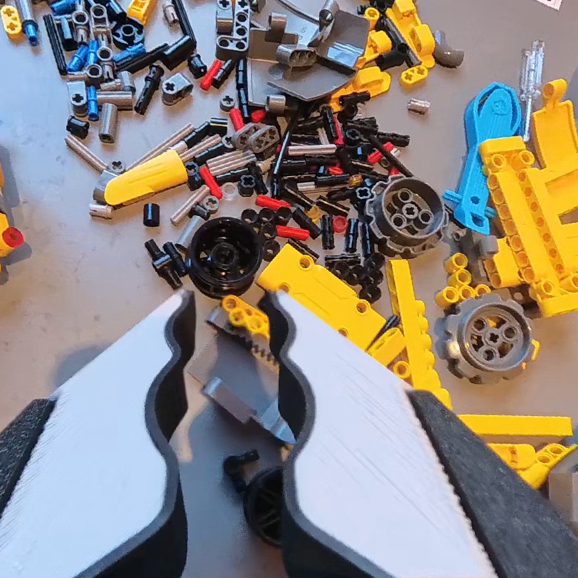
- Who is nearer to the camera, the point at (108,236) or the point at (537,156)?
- The point at (108,236)
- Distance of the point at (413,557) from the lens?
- About 0.065 m
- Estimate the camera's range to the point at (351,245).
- About 0.238 m
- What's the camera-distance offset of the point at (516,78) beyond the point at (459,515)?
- About 0.227 m
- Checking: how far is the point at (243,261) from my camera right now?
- About 0.217 m
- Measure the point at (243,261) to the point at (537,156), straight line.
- About 0.170 m
